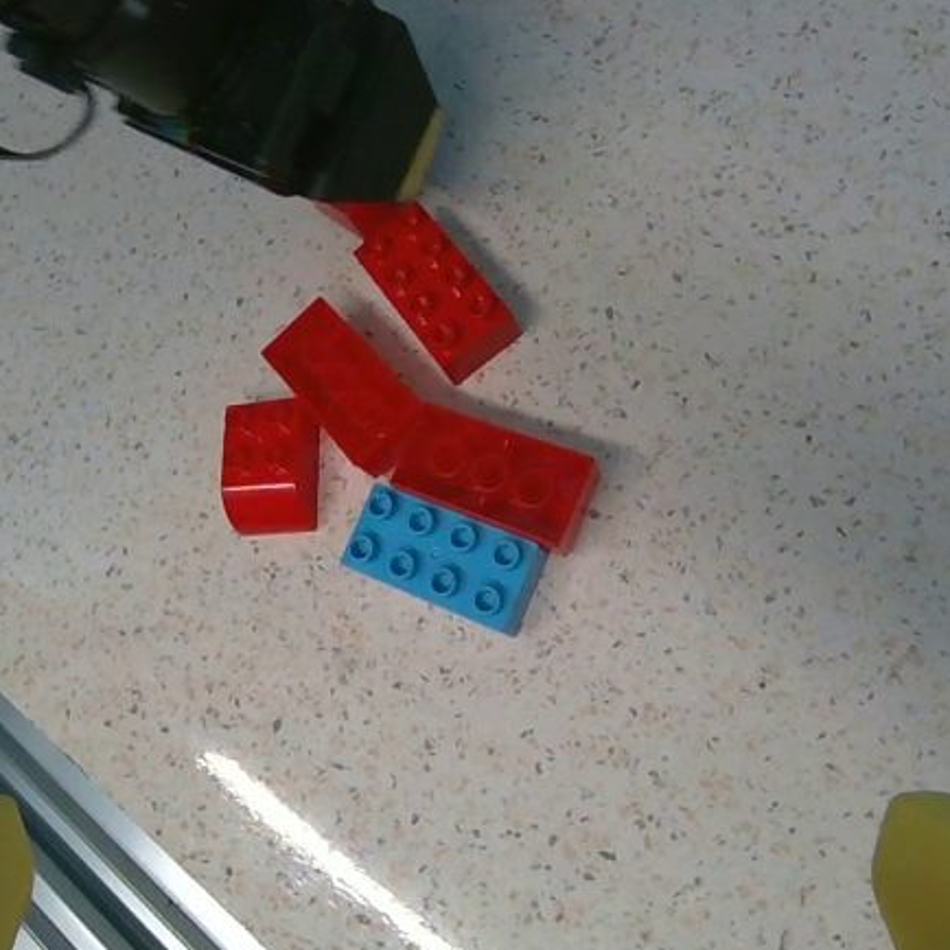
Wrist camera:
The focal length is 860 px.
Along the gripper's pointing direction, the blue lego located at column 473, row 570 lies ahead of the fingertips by eighteen centimetres.
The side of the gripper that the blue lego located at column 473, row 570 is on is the right.
